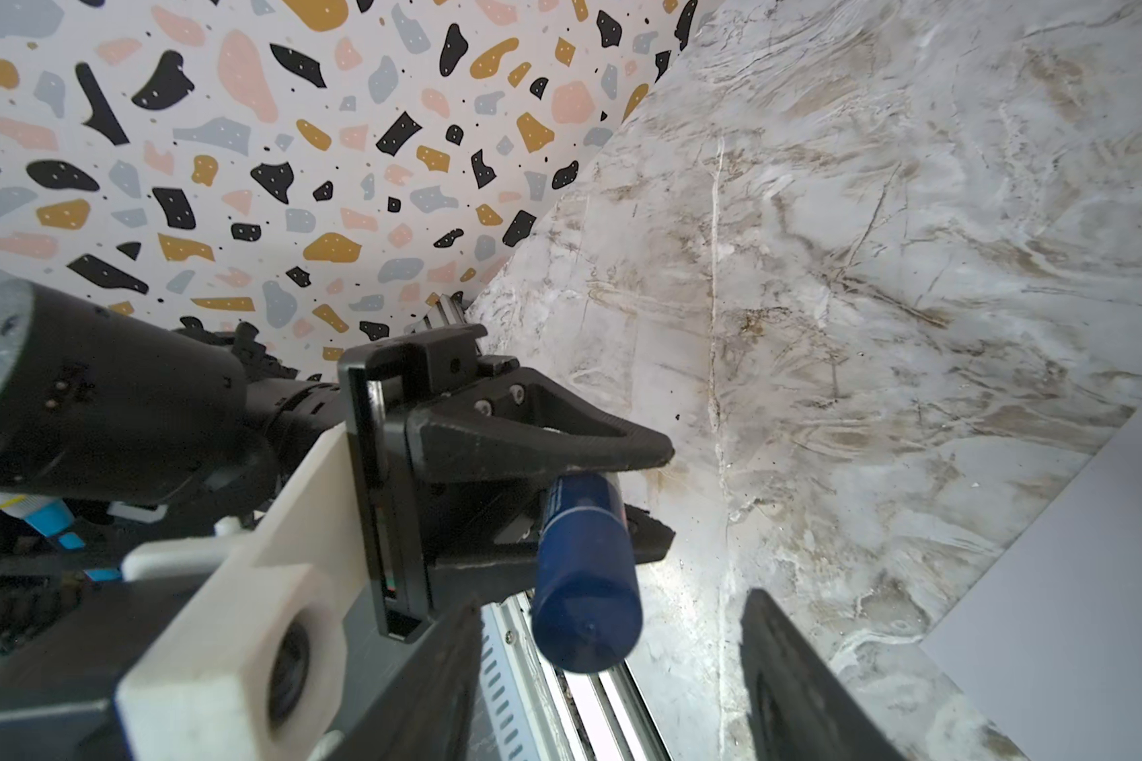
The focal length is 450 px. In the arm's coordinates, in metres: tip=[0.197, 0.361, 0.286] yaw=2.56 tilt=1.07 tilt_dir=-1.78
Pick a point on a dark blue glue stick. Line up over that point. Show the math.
Dark blue glue stick: at (584, 571)
Where the gripper would land: (625, 614)
Error right in the picture ≈ -0.007 m
Error up in the picture ≈ 0.009 m
Picture right, in the arm's axes = (cos(yaw), sin(yaw)) = (cos(2.56), sin(2.56)) = (-0.836, 0.549)
Picture up, in the arm's axes = (-sin(yaw), cos(yaw)) = (-0.549, -0.836)
Move = error right · picture right + error up · picture up = -0.007 · (-0.836, 0.549) + 0.009 · (-0.549, -0.836) = (0.001, -0.011) m
Target = tip + move = (0.197, 0.361) + (0.001, -0.011) = (0.198, 0.350) m
Distance to move = √(0.001² + (-0.011)²) = 0.011 m
Lined up already (within 0.02 m)? 0.011 < 0.02, so yes
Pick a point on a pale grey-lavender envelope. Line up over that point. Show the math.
Pale grey-lavender envelope: at (1128, 549)
Where the gripper would land: (625, 614)
Error right in the picture ≈ 0.148 m
Error up in the picture ≈ 0.026 m
Picture right, in the arm's axes = (cos(yaw), sin(yaw)) = (cos(2.56), sin(2.56)) = (-0.836, 0.549)
Picture up, in the arm's axes = (-sin(yaw), cos(yaw)) = (-0.549, -0.836)
Move = error right · picture right + error up · picture up = 0.148 · (-0.836, 0.549) + 0.026 · (-0.549, -0.836) = (-0.138, 0.060) m
Target = tip + move = (0.197, 0.361) + (-0.138, 0.060) = (0.059, 0.421) m
Distance to move = √((-0.138)² + 0.060²) = 0.150 m
Lined up already (within 0.02 m)? 0.150 ≥ 0.02, so no
